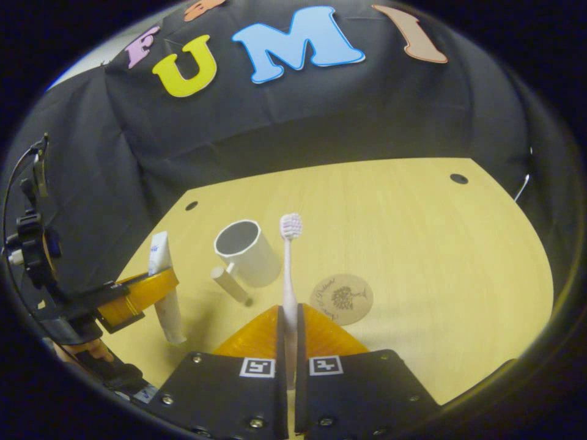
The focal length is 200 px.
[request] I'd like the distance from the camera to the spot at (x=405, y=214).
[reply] 34.6 cm
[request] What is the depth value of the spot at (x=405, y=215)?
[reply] 34.5 cm
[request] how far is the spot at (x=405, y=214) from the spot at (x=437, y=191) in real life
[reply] 14.4 cm
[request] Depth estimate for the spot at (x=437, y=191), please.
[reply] 37.5 cm
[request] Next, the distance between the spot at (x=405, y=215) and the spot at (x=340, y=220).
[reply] 13.4 cm
